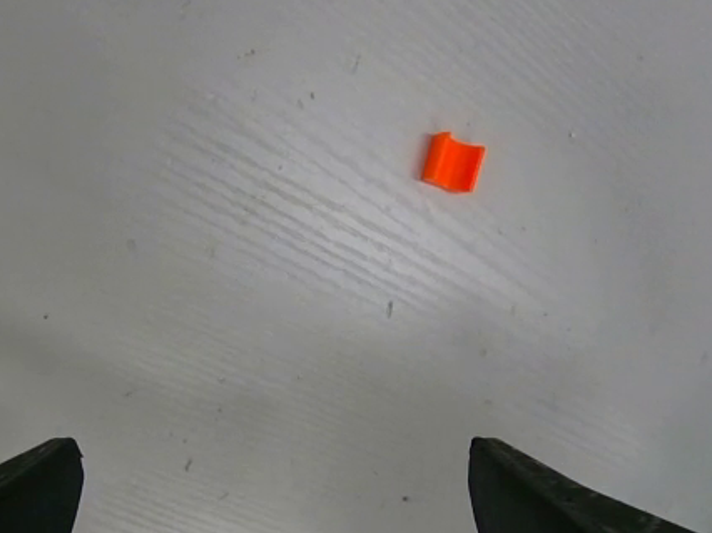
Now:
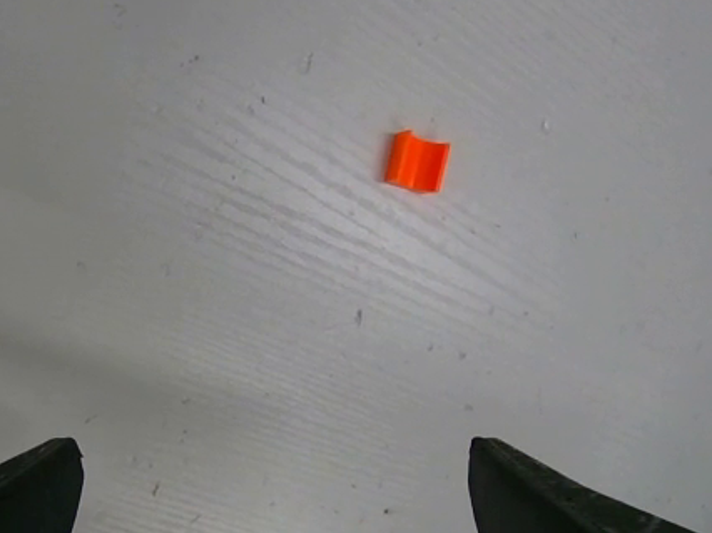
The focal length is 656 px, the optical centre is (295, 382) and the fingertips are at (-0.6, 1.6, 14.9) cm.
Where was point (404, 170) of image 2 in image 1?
[440, 170]
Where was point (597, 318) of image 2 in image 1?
[611, 322]
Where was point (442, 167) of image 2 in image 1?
[476, 169]
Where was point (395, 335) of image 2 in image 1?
[422, 328]
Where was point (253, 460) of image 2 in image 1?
[281, 442]
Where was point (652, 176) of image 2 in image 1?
[669, 189]
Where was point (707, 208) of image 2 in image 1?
out of view
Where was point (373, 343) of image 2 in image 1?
[402, 335]
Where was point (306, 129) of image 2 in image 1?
[351, 125]
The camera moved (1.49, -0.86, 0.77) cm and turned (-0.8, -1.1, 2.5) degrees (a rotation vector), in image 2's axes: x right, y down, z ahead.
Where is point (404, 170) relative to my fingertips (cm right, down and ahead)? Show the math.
Match in image 1: (440, 170)
Lens distortion: small
Corrected for the turn = (440, 170) rotated by (0.8, 1.1, -2.5) degrees = (444, 152)
Shift in x = 444 - 404 = 40 px
Pixels from centre = 444 - 295 = 149 px
Depth = (focal length × move right - pixels from centre × move ahead) / shift = (656 × 1.49 - 149 × 0.77) / 40 = (977.44 - 114.73) / 40 = 862.71 / 40 = 21.6 cm
Right of the camera = (x - centre x) × depth / focal length = (404 - 295) × 21.6 / 656 = 3.6 cm
Down from the camera = (y - centre y) × depth / focal length = (170 - 382) × 21.6 / 656 = -7.0 cm
From the fingertips = (right, down, depth) - fingertips = (3.6, -7.0, 21.6) - (-0.6, 1.6, 14.9) = (4.2, -8.6, 6.7) cm
Is that point where the fingertips would close? no
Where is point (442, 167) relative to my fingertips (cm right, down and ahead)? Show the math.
Match in image 1: (476, 169)
Lens distortion: small
Corrected for the turn = (476, 169) rotated by (0.8, 1.1, -2.5) degrees = (481, 150)
Shift in x = 481 - 442 = 39 px
Pixels from centre = 481 - 295 = 186 px
Depth = (focal length × move right - pixels from centre × move ahead) / shift = (656 × 1.49 - 186 × 0.77) / 39 = (977.44 - 143.22) / 39 = 834.22 / 39 = 21.4 cm
Right of the camera = (x - centre x) × depth / focal length = (442 - 295) × 21.4 / 656 = 4.8 cm
Down from the camera = (y - centre y) × depth / focal length = (167 - 382) × 21.4 / 656 = -7.0 cm
From the fingertips = (right, down, depth) - fingertips = (4.8, -7.0, 21.4) - (-0.6, 1.6, 14.9) = (5.4, -8.6, 6.5) cm
Is that point where the fingertips would close? no
